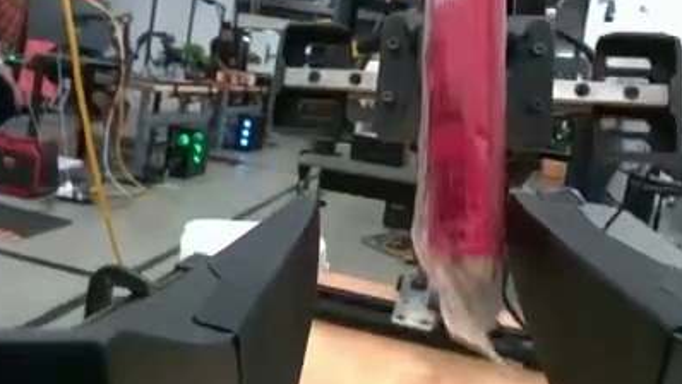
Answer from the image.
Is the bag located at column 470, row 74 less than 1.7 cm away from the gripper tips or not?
No.
